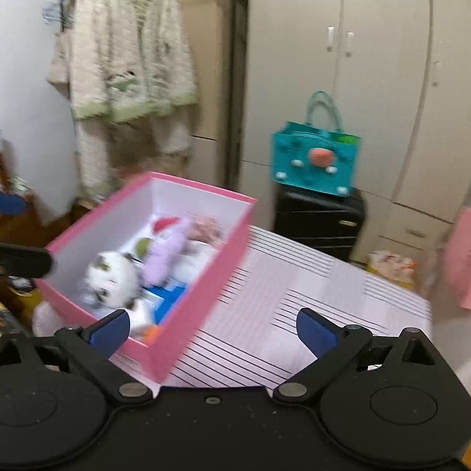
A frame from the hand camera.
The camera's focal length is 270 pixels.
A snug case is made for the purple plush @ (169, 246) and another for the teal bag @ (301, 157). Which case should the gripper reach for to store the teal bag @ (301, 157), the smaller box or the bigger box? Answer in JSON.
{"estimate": "the bigger box"}
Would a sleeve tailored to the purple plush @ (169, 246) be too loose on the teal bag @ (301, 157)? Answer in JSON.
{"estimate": "no"}
